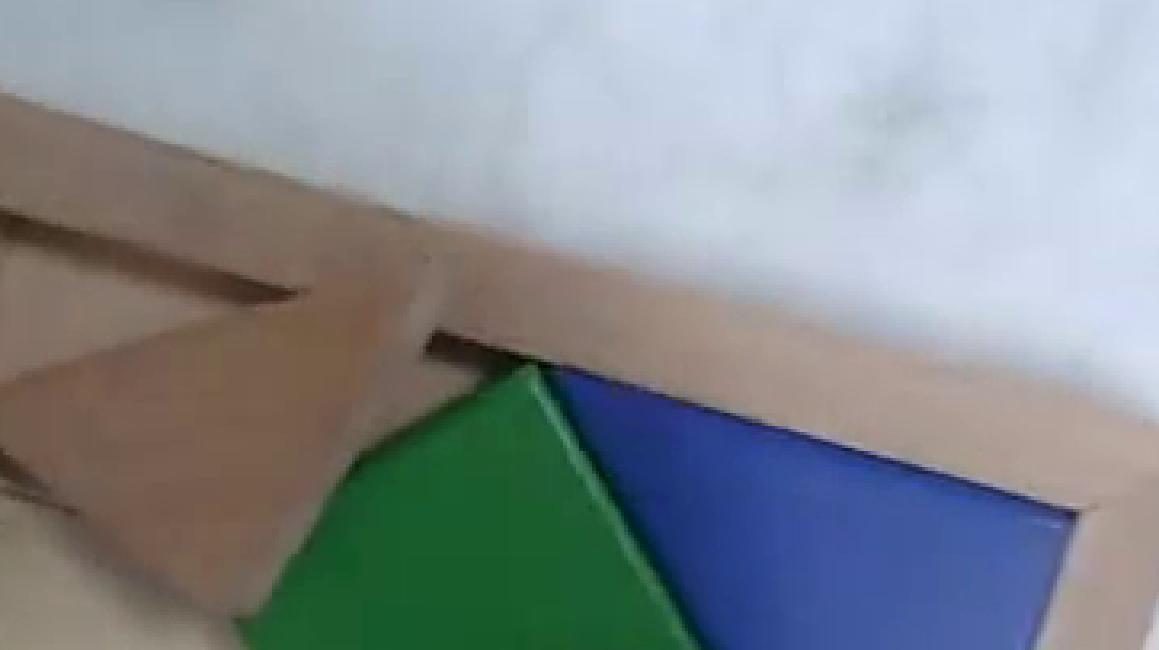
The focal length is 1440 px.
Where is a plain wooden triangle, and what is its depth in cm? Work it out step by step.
Location: (193, 440)
Edges: (195, 325), (277, 571)
Span in the image = √((277 - 195)² + (571 - 325)²) = 259 px
True span ≈ 2.3 cm
Depth = focal length × true span / span in the image = 1440 × 2.3 / 259 = 12.8 cm
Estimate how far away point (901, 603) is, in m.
0.127
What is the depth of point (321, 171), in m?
0.131
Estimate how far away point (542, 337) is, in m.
0.125
